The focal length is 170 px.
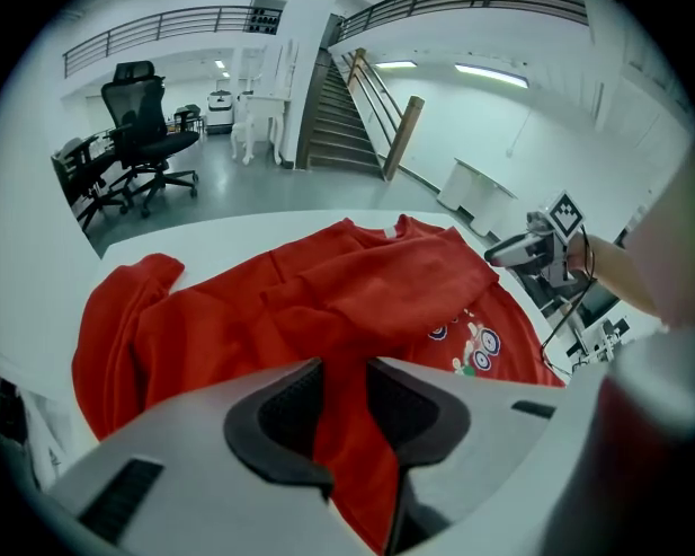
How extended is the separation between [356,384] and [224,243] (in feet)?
0.673

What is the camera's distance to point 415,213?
391 mm

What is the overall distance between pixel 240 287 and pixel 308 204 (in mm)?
1324

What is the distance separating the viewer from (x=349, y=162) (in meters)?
2.056

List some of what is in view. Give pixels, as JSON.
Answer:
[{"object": "staircase", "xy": [347, 115]}]

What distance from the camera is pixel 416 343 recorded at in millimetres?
154

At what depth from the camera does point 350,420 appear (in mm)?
96

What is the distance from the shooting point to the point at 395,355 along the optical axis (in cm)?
13.5

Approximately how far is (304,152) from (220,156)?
1.209 meters

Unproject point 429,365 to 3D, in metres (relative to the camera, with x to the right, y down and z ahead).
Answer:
(0.077, 0.083, 0.141)

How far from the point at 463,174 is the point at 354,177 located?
168.4 centimetres

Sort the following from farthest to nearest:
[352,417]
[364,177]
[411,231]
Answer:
1. [364,177]
2. [411,231]
3. [352,417]

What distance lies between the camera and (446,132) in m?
2.294

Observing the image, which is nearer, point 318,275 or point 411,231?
point 318,275

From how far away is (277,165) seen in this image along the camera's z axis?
5.572 ft

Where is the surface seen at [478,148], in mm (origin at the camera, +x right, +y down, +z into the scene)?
(2164, -2130, 1980)

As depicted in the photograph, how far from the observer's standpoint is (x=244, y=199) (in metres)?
1.127

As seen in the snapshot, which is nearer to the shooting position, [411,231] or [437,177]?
[411,231]
